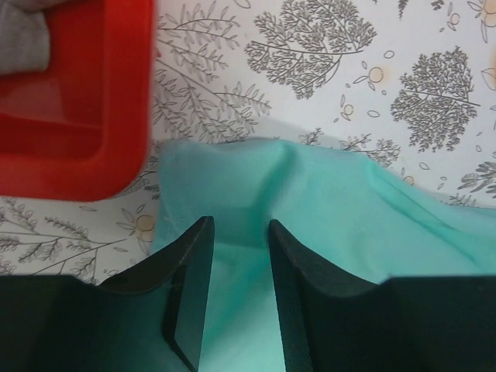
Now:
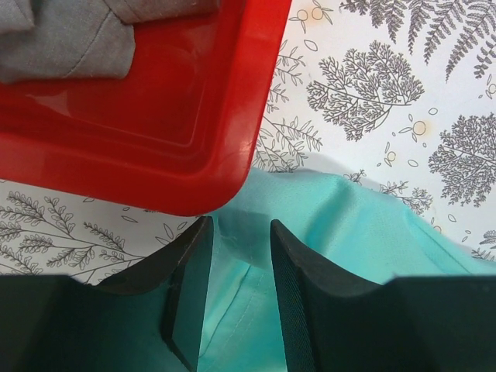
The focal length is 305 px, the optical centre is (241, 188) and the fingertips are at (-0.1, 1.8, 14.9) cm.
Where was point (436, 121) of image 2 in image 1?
[394, 64]
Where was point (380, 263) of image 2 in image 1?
[347, 225]
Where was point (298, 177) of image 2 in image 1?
[245, 146]
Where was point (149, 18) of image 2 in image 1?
[55, 2]
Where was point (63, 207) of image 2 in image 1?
[22, 205]
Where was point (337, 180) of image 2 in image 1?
[283, 145]
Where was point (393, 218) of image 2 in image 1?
[356, 177]
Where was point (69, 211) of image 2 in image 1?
[28, 208]
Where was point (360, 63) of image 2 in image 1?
[300, 13]
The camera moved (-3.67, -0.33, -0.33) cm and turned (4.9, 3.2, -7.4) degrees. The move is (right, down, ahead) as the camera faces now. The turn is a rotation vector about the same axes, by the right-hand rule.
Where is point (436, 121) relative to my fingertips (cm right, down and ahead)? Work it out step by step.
Match in image 1: (394, 64)
Lens distortion: small
Without the rotation = (394, 64) rotated by (-4.9, -3.2, 7.4) degrees = (382, 115)
Parallax in x = 382 - 436 = -54 px
Pixels from centre = 382 - 241 = 141 px
Depth = (focal length * move right - pixels from centre * move ahead) / parallax = (305 * (-3.67) - 141 * (-0.33)) / (-54) = (-1119.35 - (-46.53)) / (-54) = -1072.82 / (-54) = 19.9 cm
Right of the camera: about 12.9 cm
Down from the camera: about -4.4 cm
Offset = (right, down, depth) - fingertips = (12.9, -4.4, 19.9) - (-0.1, 1.8, 14.9) = (13.0, -6.2, 5.0) cm
Between the fingers? no
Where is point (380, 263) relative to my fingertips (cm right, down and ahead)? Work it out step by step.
Match in image 1: (347, 225)
Lens distortion: small
Without the rotation = (347, 225) rotated by (-4.9, -3.2, 7.4) degrees = (323, 263)
Parallax in x = 323 - 380 = -57 px
Pixels from centre = 323 - 241 = 82 px
Depth = (focal length * move right - pixels from centre * move ahead) / parallax = (305 * (-3.67) - 82 * (-0.33)) / (-57) = (-1119.35 - (-27.06)) / (-57) = -1092.29 / (-57) = 19.2 cm
Right of the camera = (x - centre x) * depth / focal length = (380 - 241) * 19.2 / 305 = 8.8 cm
Down from the camera = (y - centre y) * depth / focal length = (263 - 188) * 19.2 / 305 = 4.7 cm
Offset = (right, down, depth) - fingertips = (8.8, 4.7, 19.2) - (-0.1, 1.8, 14.9) = (8.9, 2.9, 4.3) cm
Between the fingers? no
